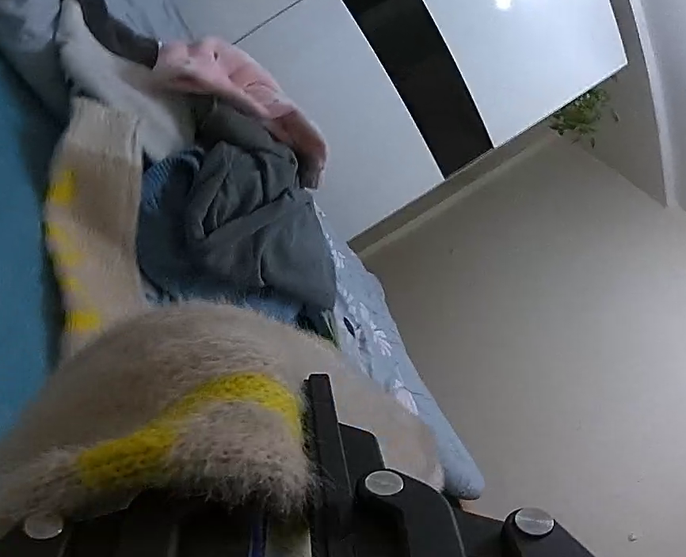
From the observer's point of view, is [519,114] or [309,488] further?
[519,114]

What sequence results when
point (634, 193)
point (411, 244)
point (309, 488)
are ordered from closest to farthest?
point (309, 488)
point (634, 193)
point (411, 244)

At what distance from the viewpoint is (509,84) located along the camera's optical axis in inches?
80.64

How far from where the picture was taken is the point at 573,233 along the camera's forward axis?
3097mm

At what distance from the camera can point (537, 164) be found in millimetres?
3723

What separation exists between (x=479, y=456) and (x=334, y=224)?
4.805 ft

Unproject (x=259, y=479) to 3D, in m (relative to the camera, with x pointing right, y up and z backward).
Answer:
(-0.012, -0.032, -0.072)

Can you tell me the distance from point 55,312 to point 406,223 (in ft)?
12.486

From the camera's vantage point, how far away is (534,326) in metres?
2.825

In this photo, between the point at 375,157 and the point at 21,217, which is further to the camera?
the point at 375,157

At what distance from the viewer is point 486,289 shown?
319.9 cm

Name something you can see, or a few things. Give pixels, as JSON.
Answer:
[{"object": "fuzzy beige sweater", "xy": [184, 384]}]

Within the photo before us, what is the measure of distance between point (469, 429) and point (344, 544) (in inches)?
108.29

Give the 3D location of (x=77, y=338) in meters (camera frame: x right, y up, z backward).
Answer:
(-0.183, -0.043, -0.301)

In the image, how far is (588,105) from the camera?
2.246m

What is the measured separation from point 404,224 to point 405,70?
216.0cm

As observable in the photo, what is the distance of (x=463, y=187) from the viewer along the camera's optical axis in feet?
12.938

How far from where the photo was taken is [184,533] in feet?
0.218
